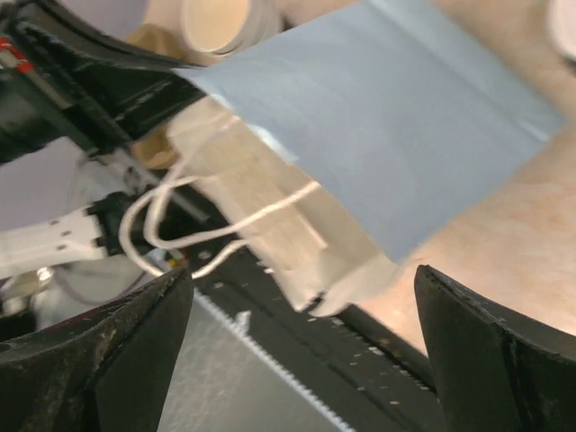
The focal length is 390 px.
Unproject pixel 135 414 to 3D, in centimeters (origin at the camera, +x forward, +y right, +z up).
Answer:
(10.2, -3.9, -5.1)

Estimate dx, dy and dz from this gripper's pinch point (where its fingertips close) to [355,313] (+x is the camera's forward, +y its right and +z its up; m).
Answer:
(0.365, 0.085, -0.109)

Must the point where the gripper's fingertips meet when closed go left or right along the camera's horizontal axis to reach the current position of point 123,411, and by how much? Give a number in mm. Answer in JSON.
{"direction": "left", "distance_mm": 46}

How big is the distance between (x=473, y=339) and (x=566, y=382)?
3.5 centimetres

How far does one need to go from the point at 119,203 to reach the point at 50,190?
1.169 feet

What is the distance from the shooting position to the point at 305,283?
0.923 ft

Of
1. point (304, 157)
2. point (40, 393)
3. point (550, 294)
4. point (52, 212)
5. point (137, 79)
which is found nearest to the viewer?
point (40, 393)

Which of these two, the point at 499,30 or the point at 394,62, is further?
the point at 499,30

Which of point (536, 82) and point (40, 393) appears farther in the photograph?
point (536, 82)

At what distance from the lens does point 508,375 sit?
0.077 meters

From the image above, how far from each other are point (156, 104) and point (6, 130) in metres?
0.095

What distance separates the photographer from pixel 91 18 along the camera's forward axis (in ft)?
2.322

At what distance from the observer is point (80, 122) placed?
10.54 inches

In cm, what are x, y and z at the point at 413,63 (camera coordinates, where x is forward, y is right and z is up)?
(32.6, 10.7, 13.0)

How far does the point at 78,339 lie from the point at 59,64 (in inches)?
9.05

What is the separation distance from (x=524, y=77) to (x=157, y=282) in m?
0.426

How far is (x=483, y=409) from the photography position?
0.290 ft

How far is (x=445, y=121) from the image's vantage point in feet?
0.973

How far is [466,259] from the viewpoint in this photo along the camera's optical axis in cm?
42.9

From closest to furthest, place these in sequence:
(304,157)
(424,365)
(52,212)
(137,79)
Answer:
1. (304,157)
2. (137,79)
3. (424,365)
4. (52,212)

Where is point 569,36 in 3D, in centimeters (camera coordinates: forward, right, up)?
(27.8, 21.2, 13.6)

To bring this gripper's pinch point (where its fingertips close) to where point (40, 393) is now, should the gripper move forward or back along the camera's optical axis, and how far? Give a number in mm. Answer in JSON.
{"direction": "back", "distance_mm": 81}

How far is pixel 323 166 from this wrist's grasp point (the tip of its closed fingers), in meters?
0.105

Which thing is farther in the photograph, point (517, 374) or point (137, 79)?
point (137, 79)

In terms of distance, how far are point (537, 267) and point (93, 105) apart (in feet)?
1.414

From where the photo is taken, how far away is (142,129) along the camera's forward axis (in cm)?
30.0

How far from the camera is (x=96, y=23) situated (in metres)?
0.718
